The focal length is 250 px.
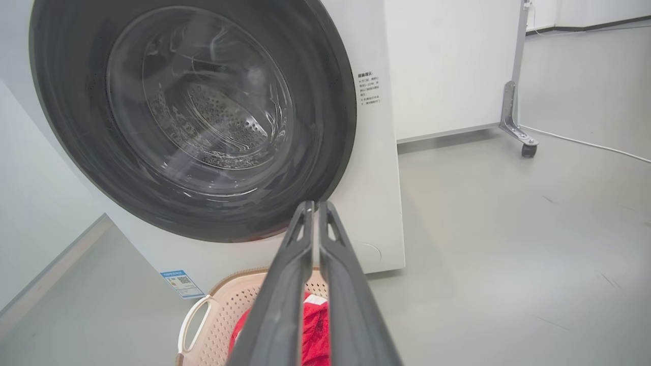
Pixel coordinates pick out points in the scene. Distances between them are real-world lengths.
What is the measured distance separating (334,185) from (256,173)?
0.481ft

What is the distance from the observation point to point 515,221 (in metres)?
0.67

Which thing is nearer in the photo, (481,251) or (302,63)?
(302,63)

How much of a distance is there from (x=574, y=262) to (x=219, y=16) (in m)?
0.82

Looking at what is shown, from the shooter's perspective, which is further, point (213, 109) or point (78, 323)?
point (78, 323)

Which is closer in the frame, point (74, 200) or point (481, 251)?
point (481, 251)

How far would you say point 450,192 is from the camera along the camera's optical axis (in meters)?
0.84

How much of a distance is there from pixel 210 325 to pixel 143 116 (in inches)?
15.92

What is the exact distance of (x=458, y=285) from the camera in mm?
563

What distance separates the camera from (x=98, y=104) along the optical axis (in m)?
0.39

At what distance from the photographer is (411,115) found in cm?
99.7

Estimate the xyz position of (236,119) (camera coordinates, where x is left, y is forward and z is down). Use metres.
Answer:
(0.157, 0.439, -0.146)

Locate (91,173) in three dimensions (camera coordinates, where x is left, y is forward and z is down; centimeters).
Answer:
(41.4, 43.0, -5.0)

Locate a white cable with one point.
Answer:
[585, 143]

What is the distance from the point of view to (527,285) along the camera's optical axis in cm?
52.0

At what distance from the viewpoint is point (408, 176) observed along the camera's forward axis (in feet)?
3.24

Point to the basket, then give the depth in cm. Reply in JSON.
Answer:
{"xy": [224, 305], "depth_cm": 52.2}

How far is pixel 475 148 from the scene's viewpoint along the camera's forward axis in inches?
40.84

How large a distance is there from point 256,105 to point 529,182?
85.5 cm
